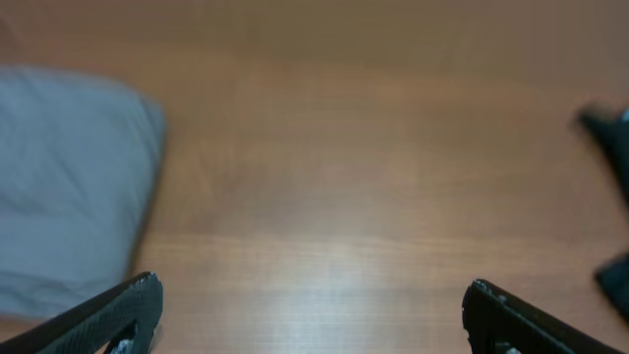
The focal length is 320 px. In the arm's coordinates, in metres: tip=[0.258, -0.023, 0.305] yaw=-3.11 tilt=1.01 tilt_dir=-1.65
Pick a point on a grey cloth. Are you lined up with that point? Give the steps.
Grey cloth: at (82, 126)
Where the gripper would land if lowered vertically: (267, 349)
Gap right in the picture ≈ -0.236 m
Gap up in the picture ≈ 0.220 m
Picture right, in the arm's axes = (cos(yaw), sin(yaw)) = (cos(-3.11), sin(-3.11)) = (-1.000, -0.032)
Picture up, in the arm's axes = (-sin(yaw), cos(yaw)) = (0.032, -1.000)
Move = gap right · picture right + gap up · picture up = -0.236 · (-1.000, -0.032) + 0.220 · (0.032, -1.000) = (0.243, -0.212) m
Target = tip + move = (0.258, -0.023) + (0.243, -0.212) = (0.501, -0.235) m
Length of the move = √(0.243² + (-0.212)²) = 0.322 m
Lined up (within 0.02 m)? 0.322 ≥ 0.02, so no
